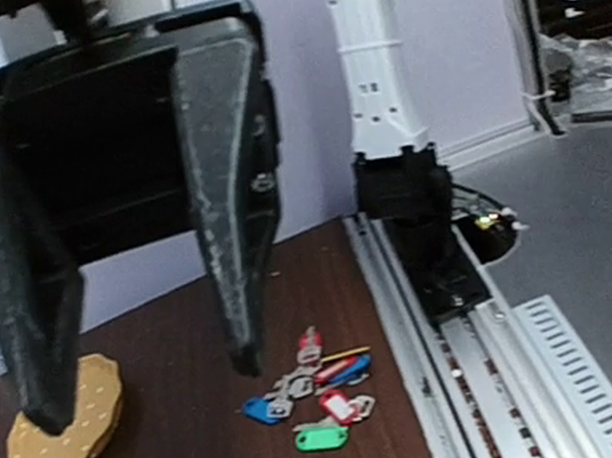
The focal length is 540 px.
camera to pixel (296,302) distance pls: The z-distance from the camera to pixel (296,302) is 623 millimetres.
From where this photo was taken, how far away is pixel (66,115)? The image puts pixel (66,115) at a depth of 134 millimetres.
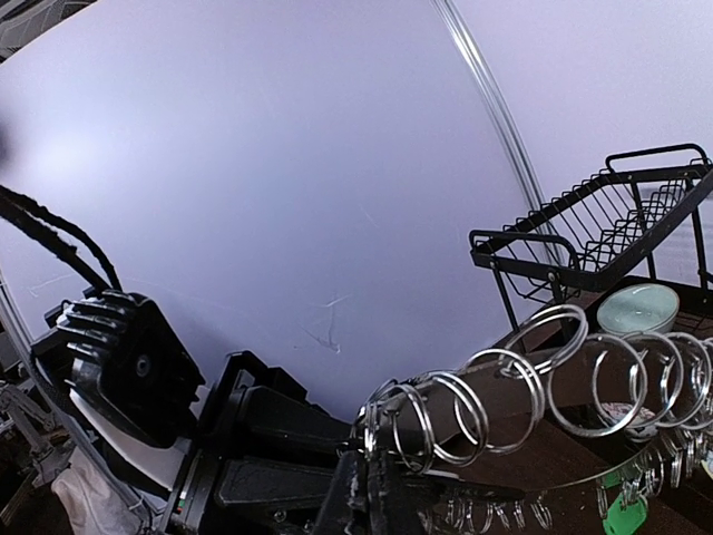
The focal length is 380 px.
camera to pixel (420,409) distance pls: The z-distance from the camera to pixel (420,409) is 85 millimetres.
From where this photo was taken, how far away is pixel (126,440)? The image puts pixel (126,440) at a depth of 112 millimetres.
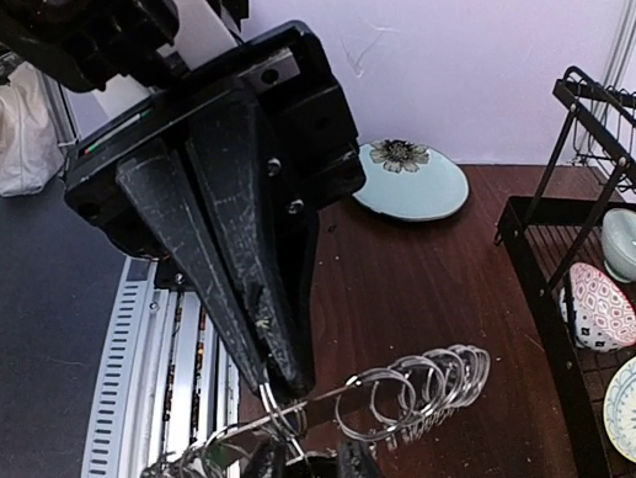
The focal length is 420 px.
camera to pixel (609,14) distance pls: The z-distance from the camera to pixel (609,14) is 562 millimetres.
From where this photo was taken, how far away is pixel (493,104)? The image puts pixel (493,104) at a depth of 688 millimetres.
